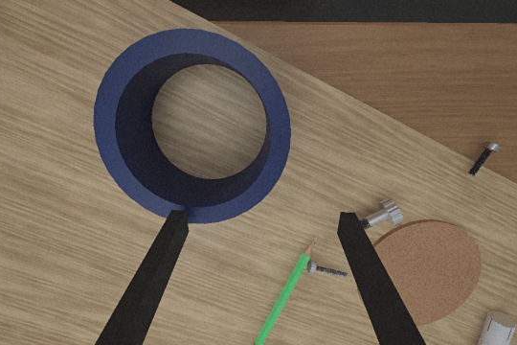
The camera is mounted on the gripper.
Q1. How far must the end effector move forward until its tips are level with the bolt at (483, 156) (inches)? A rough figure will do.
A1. 2in

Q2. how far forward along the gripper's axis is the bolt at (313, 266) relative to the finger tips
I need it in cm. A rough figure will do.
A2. 4cm

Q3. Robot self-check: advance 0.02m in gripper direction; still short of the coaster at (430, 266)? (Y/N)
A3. Y

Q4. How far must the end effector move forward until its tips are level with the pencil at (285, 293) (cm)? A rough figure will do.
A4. 3cm

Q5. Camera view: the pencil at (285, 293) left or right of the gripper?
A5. right

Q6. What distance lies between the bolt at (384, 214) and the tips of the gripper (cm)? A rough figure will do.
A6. 10cm

